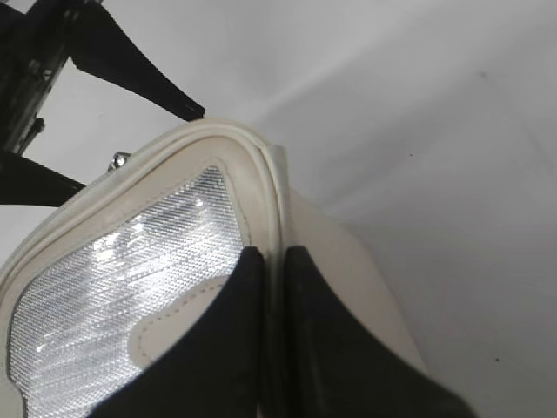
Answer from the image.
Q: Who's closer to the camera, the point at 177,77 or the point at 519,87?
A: point at 519,87
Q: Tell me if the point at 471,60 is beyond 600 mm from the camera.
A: no
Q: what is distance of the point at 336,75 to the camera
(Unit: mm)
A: 292
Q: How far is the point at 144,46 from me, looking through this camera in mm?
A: 401
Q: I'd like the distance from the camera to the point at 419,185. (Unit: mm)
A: 241
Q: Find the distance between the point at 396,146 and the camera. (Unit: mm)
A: 255
